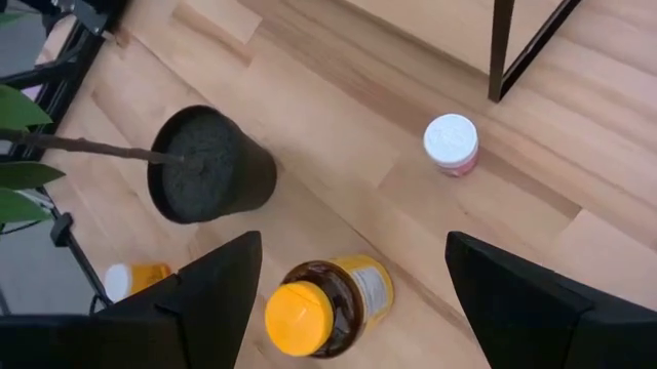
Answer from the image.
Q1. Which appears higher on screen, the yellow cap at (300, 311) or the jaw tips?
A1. the jaw tips

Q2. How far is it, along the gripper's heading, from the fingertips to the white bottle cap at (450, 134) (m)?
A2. 0.151

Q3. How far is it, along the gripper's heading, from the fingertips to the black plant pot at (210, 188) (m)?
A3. 0.216

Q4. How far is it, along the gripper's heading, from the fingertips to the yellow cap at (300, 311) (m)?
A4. 0.081

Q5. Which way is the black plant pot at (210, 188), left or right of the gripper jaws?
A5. left

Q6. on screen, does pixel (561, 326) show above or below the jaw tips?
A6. below

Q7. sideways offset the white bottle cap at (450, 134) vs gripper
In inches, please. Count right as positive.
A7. 3.2

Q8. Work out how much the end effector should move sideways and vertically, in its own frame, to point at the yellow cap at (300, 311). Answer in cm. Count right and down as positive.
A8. (-2.8, 9.9)

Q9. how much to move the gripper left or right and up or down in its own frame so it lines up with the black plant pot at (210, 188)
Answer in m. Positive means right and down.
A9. (-0.127, 0.064)

